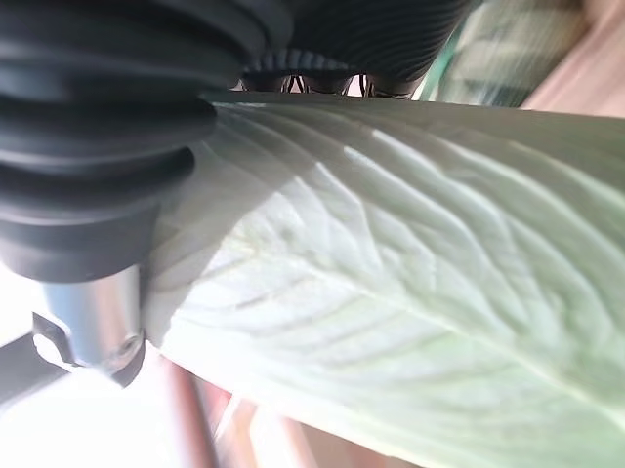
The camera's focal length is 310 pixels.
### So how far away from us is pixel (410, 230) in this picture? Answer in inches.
2.5 inches

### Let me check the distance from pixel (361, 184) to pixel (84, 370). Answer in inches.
3.1 inches

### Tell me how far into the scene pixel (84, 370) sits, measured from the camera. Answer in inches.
3.0 inches

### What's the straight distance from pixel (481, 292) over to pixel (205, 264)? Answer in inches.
2.3 inches

